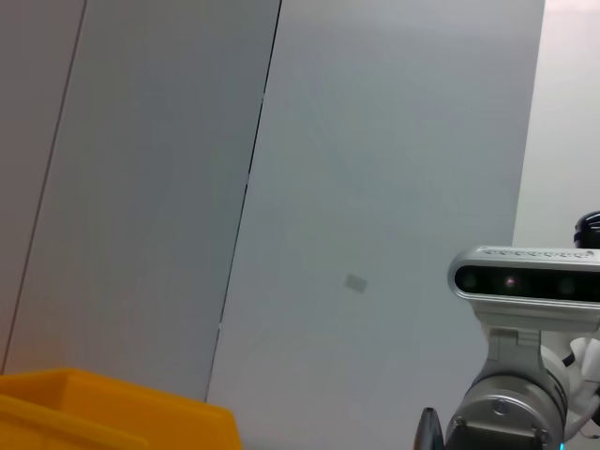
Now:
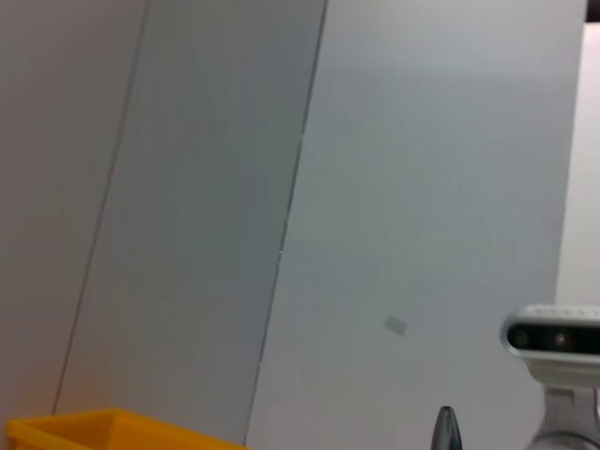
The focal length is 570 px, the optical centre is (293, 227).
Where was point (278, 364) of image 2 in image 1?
[239, 323]
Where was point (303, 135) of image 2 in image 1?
[264, 92]
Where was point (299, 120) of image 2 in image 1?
[259, 76]
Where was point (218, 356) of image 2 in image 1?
[177, 316]
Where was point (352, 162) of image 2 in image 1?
[313, 120]
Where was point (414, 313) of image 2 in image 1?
[374, 272]
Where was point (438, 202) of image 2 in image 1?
[399, 161]
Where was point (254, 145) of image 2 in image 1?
[212, 100]
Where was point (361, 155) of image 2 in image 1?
[323, 112]
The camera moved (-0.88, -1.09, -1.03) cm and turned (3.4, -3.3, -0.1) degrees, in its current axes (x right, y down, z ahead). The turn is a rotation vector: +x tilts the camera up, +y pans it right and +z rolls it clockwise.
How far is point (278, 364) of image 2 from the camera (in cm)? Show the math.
In image 1: (239, 323)
Lens distortion: small
Without the rotation = (239, 323) rotated by (-3.4, 3.3, 0.1) degrees = (271, 358)
Parallax in x = 271 − 278 = -7 px, too small to triangulate
Depth ≈ 84.2 cm
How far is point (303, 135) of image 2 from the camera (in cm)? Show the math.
In image 1: (264, 92)
Lens distortion: small
Without the rotation = (264, 92) rotated by (-3.4, 3.3, 0.1) degrees = (297, 127)
Parallax in y = 127 − 135 = -8 px, too small to triangulate
Depth ≈ 90.1 cm
